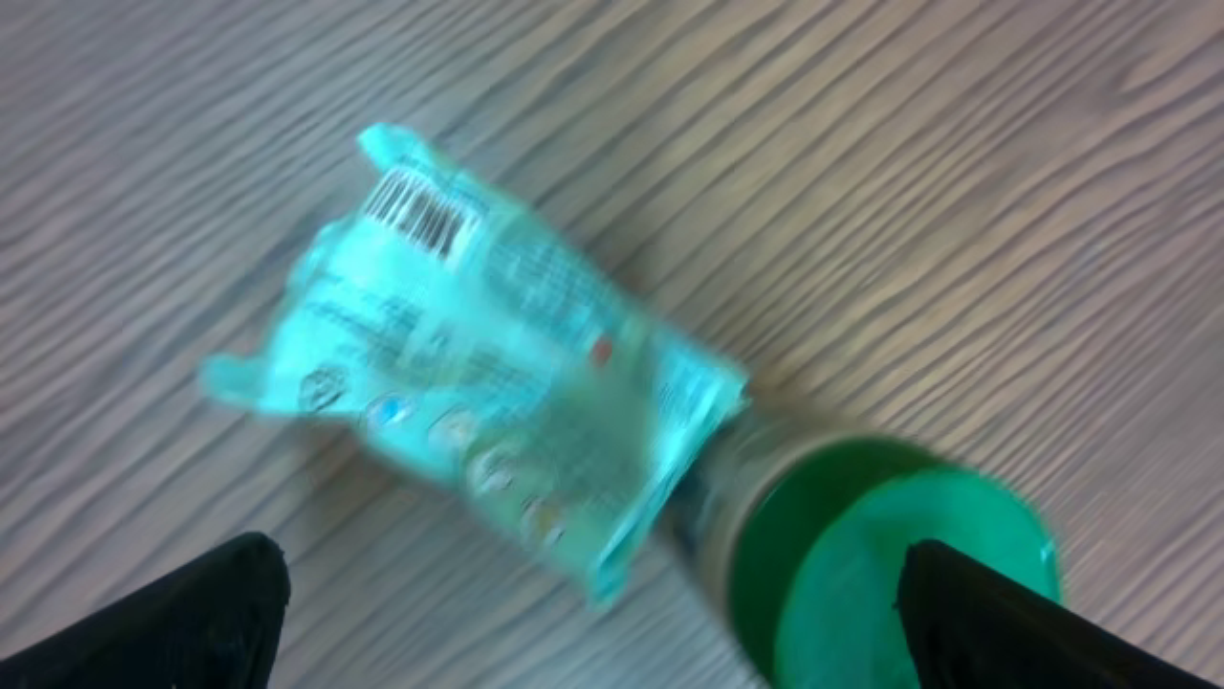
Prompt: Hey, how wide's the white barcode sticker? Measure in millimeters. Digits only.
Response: 15

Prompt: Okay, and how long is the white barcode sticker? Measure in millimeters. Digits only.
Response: 24

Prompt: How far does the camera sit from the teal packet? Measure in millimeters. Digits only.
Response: 153

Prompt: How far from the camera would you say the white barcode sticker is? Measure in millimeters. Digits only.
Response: 150

